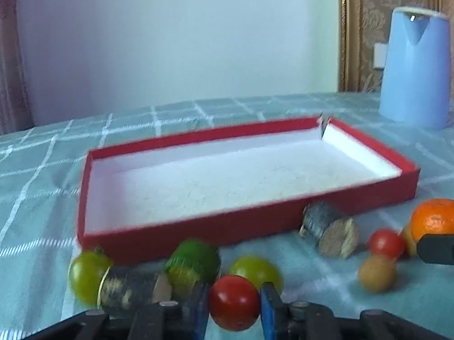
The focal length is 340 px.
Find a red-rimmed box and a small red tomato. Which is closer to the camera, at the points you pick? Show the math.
Red-rimmed box: at (229, 185), depth ≈ 34.3 cm
Small red tomato: at (234, 303), depth ≈ 13.5 cm
Comparison: 13.5 < 34.3
Closer to the camera: small red tomato
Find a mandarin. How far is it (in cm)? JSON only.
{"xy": [437, 216], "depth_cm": 19.1}
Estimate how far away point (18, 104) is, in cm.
111.9
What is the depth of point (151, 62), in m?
1.124
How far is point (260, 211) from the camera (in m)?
0.248
